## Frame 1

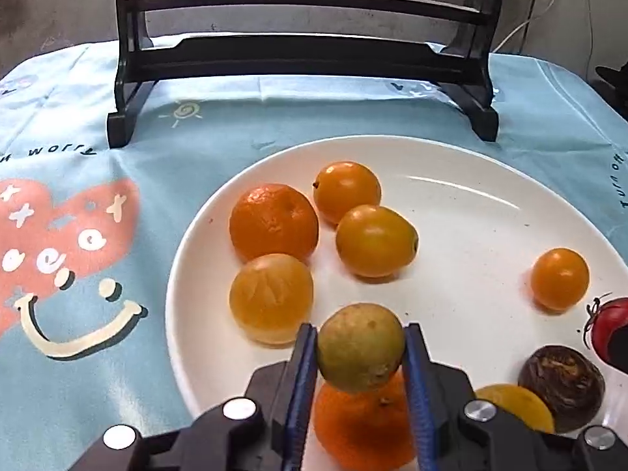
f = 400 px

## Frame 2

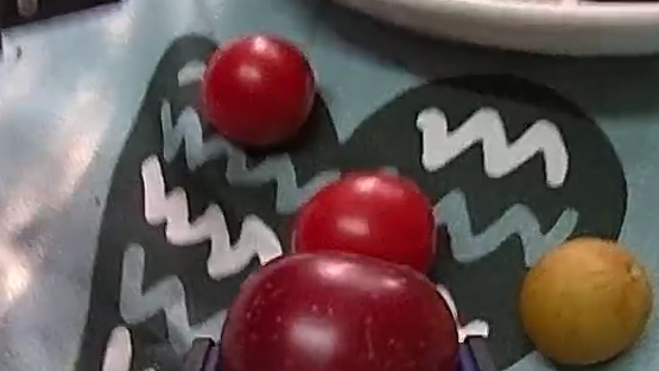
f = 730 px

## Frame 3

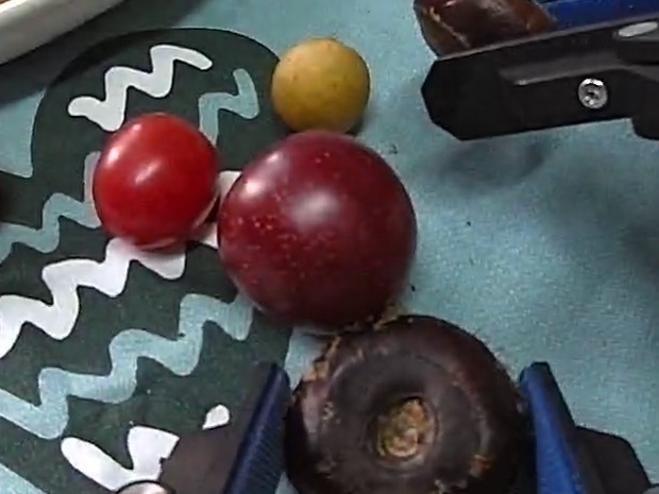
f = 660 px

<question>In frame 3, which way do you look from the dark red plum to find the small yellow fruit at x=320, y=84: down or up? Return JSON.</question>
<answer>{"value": "up"}</answer>
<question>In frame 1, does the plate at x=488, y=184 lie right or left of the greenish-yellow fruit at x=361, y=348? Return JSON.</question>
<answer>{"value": "right"}</answer>
